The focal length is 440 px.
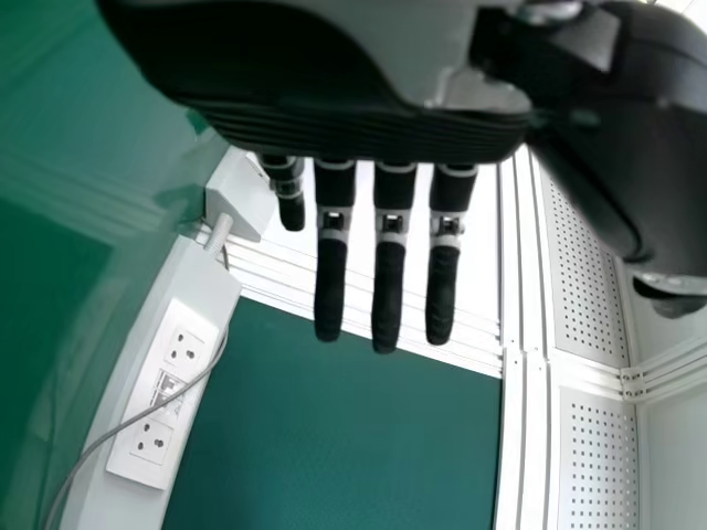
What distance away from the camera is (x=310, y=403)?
1.409 feet

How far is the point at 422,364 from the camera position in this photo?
506 millimetres

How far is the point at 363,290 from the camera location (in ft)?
1.781

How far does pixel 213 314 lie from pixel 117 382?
0.123 m

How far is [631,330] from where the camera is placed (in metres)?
0.693

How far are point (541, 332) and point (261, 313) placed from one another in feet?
1.320

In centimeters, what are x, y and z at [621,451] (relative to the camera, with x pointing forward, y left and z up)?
(55.3, -39.7, -30.4)

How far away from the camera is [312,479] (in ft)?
1.269

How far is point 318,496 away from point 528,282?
1.466 feet

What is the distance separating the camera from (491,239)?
0.688m

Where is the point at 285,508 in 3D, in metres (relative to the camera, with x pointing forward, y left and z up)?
(0.362, 0.073, -0.240)

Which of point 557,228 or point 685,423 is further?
point 557,228

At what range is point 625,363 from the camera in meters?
0.652

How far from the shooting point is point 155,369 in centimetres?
33.9

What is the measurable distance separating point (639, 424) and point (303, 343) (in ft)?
1.841

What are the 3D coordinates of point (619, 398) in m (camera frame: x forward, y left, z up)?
(0.603, -0.413, -0.234)

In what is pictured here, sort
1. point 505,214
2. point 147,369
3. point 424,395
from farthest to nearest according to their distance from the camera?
point 505,214, point 424,395, point 147,369

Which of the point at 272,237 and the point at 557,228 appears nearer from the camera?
the point at 272,237

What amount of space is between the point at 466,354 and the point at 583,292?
30.9 cm

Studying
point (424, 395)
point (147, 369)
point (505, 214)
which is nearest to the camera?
point (147, 369)

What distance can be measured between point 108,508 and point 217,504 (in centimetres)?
9.8

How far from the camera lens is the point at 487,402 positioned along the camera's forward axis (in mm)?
511

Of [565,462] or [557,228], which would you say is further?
[557,228]
